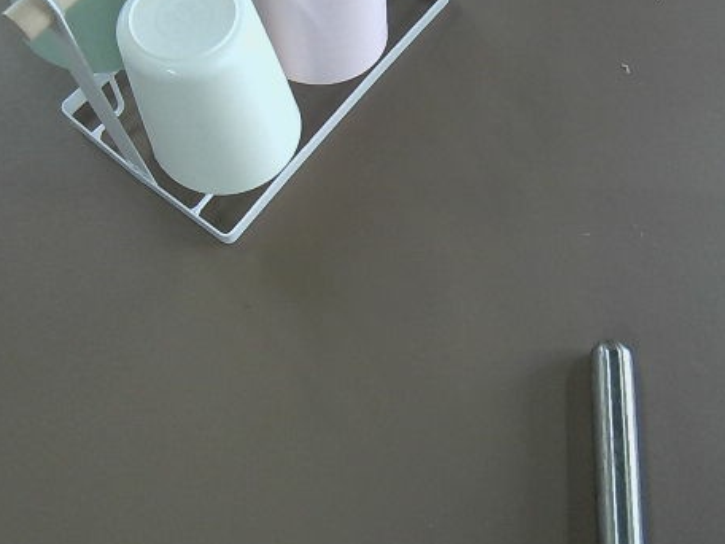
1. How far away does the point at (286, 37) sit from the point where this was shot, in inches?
14.1in.
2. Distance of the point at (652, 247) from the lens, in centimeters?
45.7cm.
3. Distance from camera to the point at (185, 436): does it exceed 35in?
No.
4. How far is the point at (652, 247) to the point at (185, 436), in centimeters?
30.3cm.
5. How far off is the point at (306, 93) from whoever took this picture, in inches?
18.7in.
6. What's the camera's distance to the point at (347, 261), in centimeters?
44.7cm.
